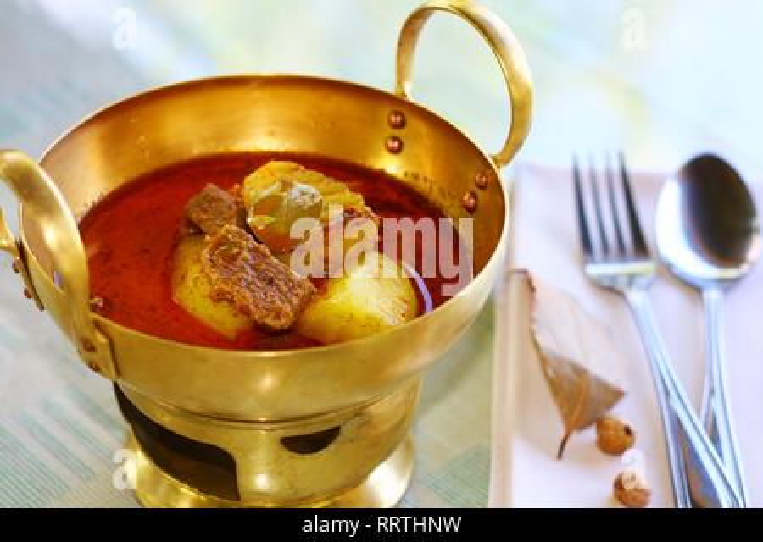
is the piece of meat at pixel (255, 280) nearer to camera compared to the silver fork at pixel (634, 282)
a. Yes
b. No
a
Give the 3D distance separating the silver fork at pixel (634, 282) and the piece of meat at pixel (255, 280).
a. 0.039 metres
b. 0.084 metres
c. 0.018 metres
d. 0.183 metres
d
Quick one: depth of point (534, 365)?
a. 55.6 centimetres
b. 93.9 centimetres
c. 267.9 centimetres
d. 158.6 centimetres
a
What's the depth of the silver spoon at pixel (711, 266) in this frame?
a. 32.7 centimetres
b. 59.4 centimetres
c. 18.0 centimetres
b
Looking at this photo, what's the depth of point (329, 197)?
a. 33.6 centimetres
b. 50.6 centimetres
b
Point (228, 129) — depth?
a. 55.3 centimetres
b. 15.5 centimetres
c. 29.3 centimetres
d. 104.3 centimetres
a
